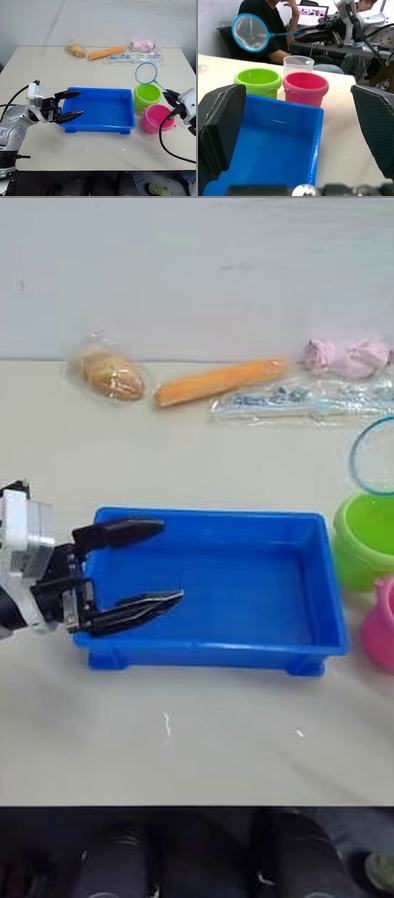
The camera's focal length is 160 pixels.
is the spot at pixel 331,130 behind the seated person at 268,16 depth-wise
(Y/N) N.
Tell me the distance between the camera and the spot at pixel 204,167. 6.1 cm.
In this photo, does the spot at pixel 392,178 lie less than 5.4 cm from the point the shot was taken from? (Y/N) N.
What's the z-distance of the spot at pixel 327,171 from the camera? 27.8 cm.
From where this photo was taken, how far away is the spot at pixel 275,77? 40.2 cm.
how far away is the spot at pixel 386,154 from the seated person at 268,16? 110.3 cm.
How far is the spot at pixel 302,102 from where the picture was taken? 36.7 cm.
